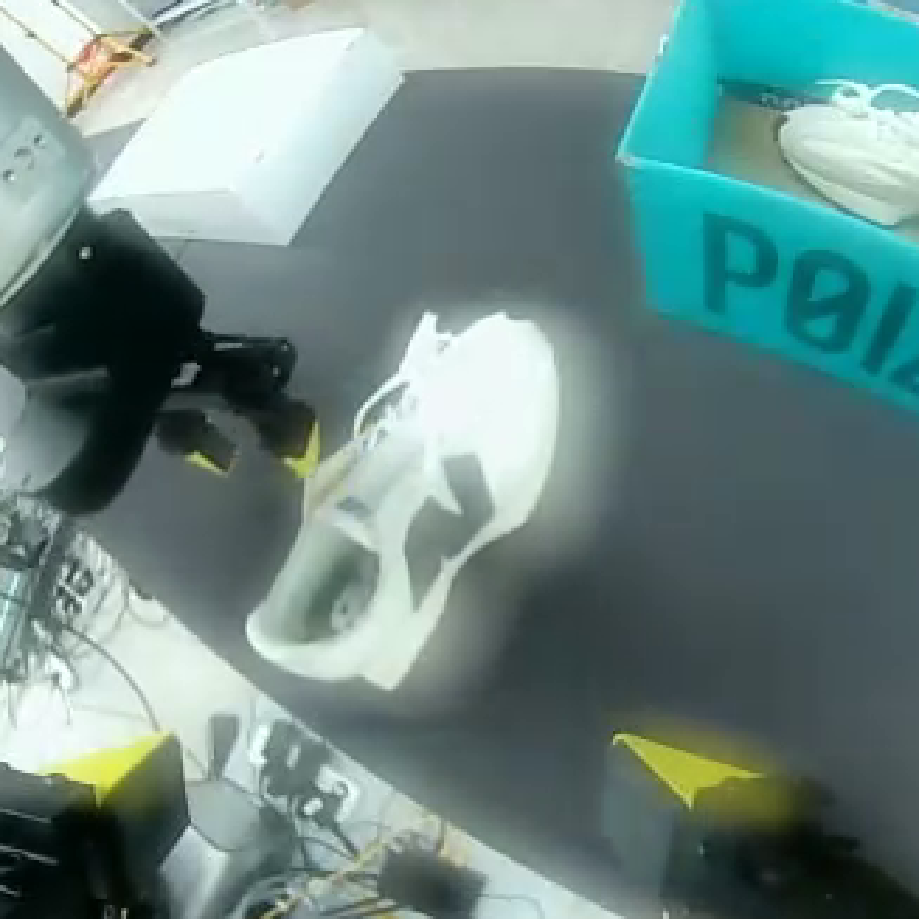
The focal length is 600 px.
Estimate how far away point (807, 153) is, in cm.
31.7
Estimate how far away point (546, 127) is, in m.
0.483
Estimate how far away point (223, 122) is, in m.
0.574
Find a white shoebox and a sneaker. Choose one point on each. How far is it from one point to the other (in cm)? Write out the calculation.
White shoebox: pixel (243, 144), depth ~ 53.6 cm
Sneaker: pixel (442, 467), depth ~ 36.7 cm
Offset across the image ~ 43.4 cm
Depth offset = 53.6 - 36.7 = 16.9 cm
Total distance = sqrt(offset across the image**2 + depth offset**2) = sqrt(43.4**2 + 16.9**2) = 46.6 cm
